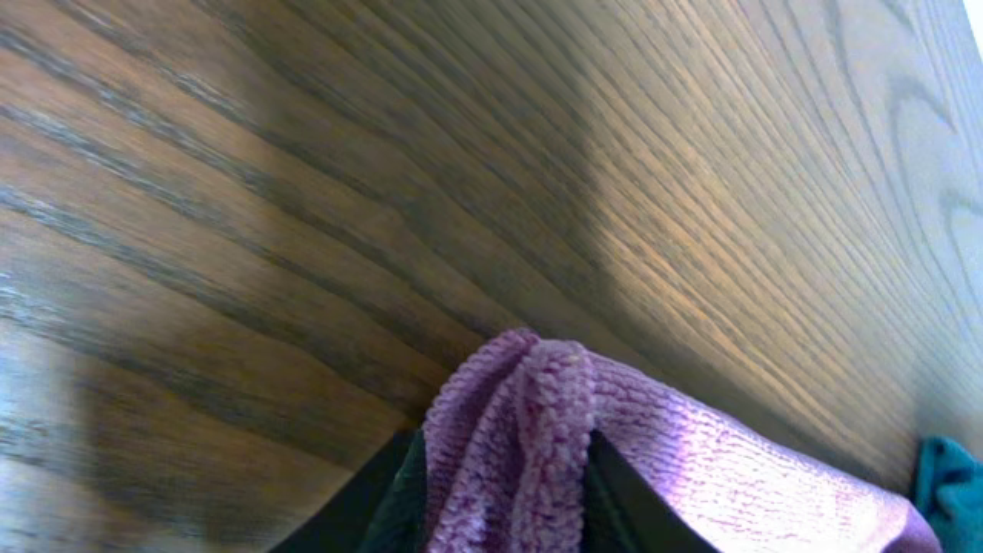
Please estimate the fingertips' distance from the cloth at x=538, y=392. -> roughly 1.8 centimetres
